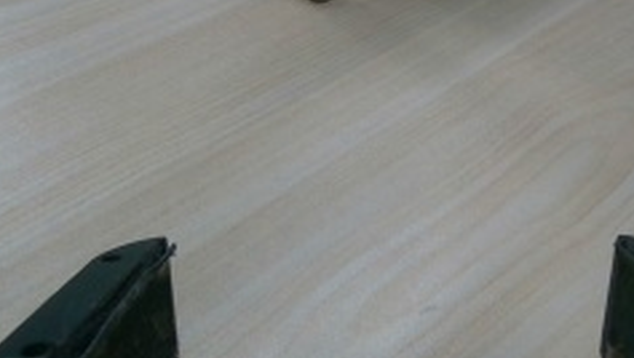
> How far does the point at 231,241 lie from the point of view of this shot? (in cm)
Approximately 15.2 centimetres.
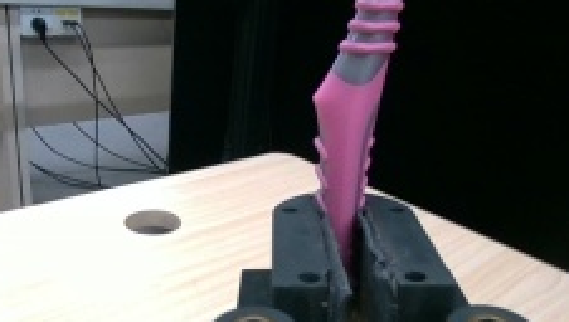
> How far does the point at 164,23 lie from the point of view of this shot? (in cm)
Approximately 179.5 centimetres.
